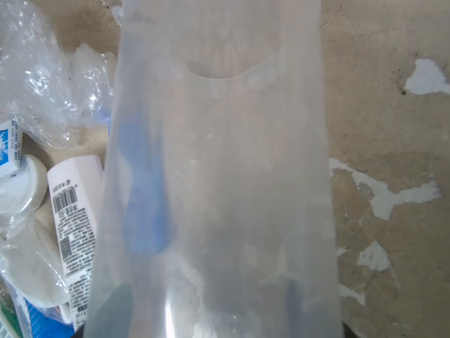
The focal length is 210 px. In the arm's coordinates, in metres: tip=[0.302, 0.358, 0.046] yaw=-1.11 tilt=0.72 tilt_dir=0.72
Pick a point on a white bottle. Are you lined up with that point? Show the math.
White bottle: pixel (76, 177)
Going straight down, the gripper lands at: (224, 276)
Offset right in the image ~ -0.091 m
Offset up in the image ~ 0.055 m
Image right, in the arm's axes = (cos(yaw), sin(yaw)) = (cos(-1.11), sin(-1.11)) = (0.445, -0.896)
Image up, in the arm's axes = (-sin(yaw), cos(yaw)) = (0.896, 0.445)
Move = offset right * image right + offset up * image up = -0.091 * (0.445, -0.896) + 0.055 * (0.896, 0.445) = (0.009, 0.106) m
New position = tip + move = (0.302, 0.358) + (0.009, 0.106) = (0.311, 0.464) m
Distance to move = sqrt(0.009**2 + 0.106**2) = 0.106 m
Lined up (within 0.02 m)? 0.106 >= 0.02, so no
